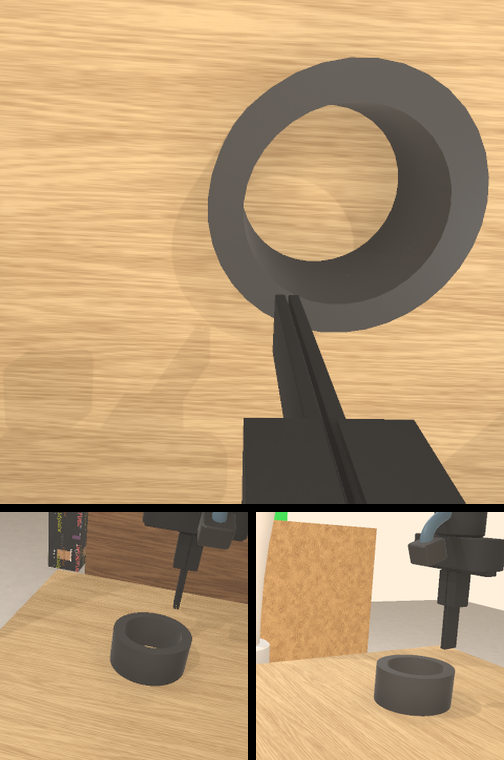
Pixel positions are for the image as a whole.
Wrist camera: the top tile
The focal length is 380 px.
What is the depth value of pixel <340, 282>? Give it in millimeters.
about 172 mm
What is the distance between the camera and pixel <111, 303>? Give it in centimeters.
about 20.2 cm
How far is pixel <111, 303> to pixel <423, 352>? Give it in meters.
about 0.178 m
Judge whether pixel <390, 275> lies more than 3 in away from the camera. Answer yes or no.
yes
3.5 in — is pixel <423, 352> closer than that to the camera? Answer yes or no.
no
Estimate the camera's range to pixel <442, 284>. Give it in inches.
about 6.0 in
